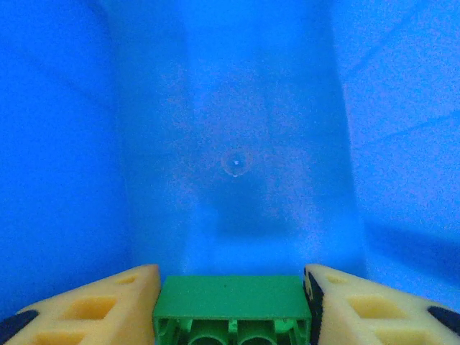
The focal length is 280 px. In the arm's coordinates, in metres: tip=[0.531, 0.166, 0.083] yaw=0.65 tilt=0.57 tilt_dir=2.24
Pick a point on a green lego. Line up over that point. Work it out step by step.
Green lego: pixel (231, 307)
Spot straight below the gripper: (231, 279)
Offset right in the picture ~ 0.001 m
Offset up in the picture ~ -0.006 m
Picture right, in the arm's axes = (cos(yaw), sin(yaw)) = (cos(0.65), sin(0.65)) = (0.796, 0.605)
Picture up, in the arm's axes = (-sin(yaw), cos(yaw)) = (-0.605, 0.796)
Move = offset right * picture right + offset up * picture up = 0.001 * (0.796, 0.605) + (-0.006) * (-0.605, 0.796) = (0.004, -0.004) m
Goal = tip + move = (0.531, 0.166) + (0.004, -0.004) = (0.535, 0.162) m
Distance to move = sqrt(0.004**2 + (-0.004)**2) = 0.006 m
Lined up already (within 0.02 m)? 0.006 < 0.02, so yes
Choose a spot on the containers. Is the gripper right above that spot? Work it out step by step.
Containers: pixel (237, 108)
Spot straight below the gripper: (231, 279)
Offset right in the picture ~ 0.005 m
Offset up in the picture ~ 0.077 m
Picture right, in the arm's axes = (cos(yaw), sin(yaw)) = (cos(0.65), sin(0.65)) = (0.796, 0.605)
Picture up, in the arm's axes = (-sin(yaw), cos(yaw)) = (-0.605, 0.796)
Move = offset right * picture right + offset up * picture up = 0.005 * (0.796, 0.605) + 0.077 * (-0.605, 0.796) = (-0.043, 0.064) m
Goal = tip + move = (0.531, 0.166) + (-0.043, 0.064) = (0.488, 0.230) m
Distance to move = sqrt((-0.043)**2 + 0.064**2) = 0.077 m
Lined up (within 0.02 m)? 0.077 >= 0.02, so no
